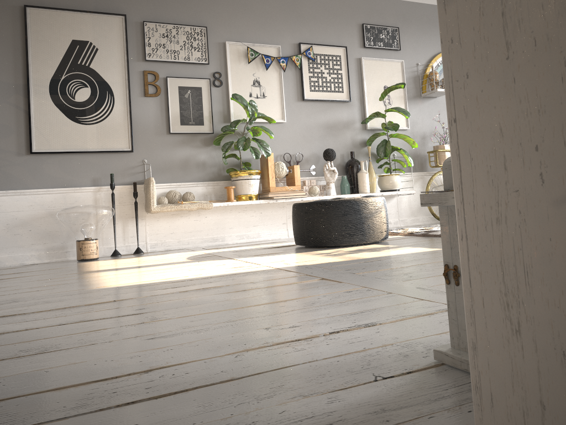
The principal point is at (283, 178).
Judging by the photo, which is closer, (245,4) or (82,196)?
(82,196)

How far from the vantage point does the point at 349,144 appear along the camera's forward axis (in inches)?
207

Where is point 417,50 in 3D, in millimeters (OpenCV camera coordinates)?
(1587, -1519, 5768)

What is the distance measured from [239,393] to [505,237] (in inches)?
21.8

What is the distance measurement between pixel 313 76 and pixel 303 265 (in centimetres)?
299

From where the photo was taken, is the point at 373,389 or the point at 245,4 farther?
the point at 245,4

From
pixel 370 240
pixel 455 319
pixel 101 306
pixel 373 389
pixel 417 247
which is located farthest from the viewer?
pixel 370 240

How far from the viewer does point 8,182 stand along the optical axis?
3.91 m

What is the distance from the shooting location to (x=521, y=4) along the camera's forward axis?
48 centimetres

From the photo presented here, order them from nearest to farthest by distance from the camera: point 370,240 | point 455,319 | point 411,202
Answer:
1. point 455,319
2. point 370,240
3. point 411,202

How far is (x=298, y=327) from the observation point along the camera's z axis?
1.26 m

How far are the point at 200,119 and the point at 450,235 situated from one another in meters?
3.87

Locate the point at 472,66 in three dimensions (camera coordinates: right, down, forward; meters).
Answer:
(0.21, -0.12, 0.54)

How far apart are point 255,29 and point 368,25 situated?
138 cm

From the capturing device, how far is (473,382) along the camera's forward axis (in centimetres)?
56

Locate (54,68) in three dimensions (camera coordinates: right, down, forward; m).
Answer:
(-1.91, -0.92, 4.09)

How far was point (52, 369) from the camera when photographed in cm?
106

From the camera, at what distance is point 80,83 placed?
4171 millimetres

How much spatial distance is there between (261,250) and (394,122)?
265 centimetres

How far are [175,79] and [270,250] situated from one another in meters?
1.93

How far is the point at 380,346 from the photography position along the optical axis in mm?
1059

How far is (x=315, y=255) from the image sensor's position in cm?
304

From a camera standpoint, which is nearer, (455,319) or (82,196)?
(455,319)
